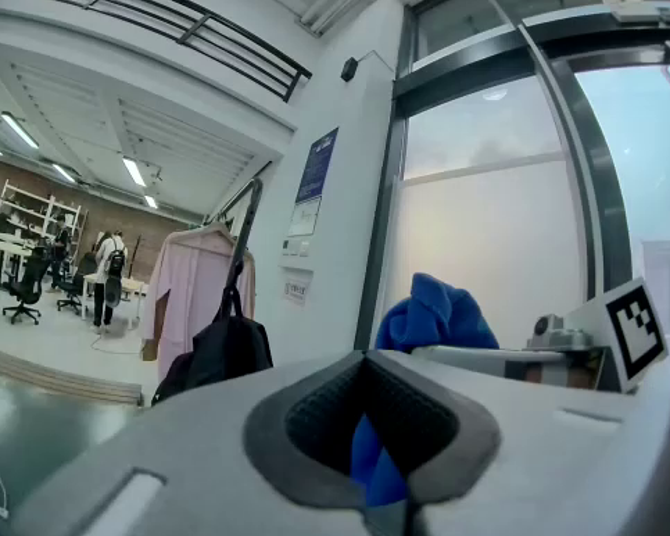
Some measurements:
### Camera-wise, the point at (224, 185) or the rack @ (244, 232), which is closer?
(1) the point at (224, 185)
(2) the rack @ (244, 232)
2

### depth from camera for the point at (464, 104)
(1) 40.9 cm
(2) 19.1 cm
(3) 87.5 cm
3

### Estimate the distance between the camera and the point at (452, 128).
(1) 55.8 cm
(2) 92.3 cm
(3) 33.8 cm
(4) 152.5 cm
2

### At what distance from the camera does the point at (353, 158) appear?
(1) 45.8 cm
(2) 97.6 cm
2

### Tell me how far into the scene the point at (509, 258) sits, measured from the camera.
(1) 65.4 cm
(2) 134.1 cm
1

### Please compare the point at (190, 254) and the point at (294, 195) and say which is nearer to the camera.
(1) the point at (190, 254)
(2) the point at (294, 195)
1

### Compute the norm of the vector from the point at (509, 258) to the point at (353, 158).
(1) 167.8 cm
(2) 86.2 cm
2

